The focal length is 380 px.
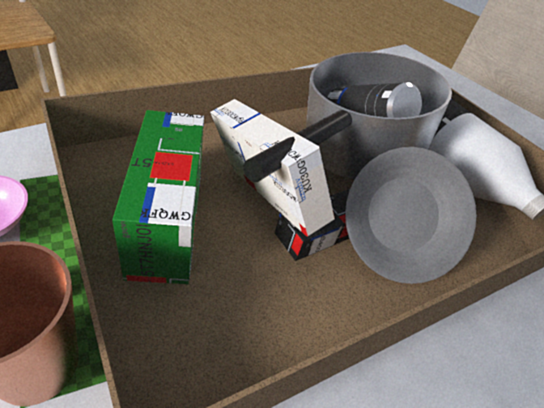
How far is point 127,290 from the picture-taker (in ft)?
1.212

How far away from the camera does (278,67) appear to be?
2659 millimetres

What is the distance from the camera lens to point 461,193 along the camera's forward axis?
45.2cm

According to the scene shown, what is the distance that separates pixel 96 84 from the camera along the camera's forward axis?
2137 mm

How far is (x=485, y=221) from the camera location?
0.539 metres

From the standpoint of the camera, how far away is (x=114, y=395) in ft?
0.786

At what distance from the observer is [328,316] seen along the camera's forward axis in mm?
392

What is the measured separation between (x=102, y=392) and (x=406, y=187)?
1.228ft

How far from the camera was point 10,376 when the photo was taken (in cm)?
22.7

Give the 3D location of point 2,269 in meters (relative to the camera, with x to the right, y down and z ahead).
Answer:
(-0.199, 0.049, 0.271)

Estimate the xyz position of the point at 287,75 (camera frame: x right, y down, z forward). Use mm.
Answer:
(24, -201, 601)

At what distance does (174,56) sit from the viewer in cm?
252.6

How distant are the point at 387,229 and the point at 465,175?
0.165 metres

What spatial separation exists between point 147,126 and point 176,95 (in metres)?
0.139

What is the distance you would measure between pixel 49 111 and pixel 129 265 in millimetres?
240

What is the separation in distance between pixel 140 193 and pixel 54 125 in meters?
0.225

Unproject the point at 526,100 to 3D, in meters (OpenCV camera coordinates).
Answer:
(1.088, -0.443, 1.719)
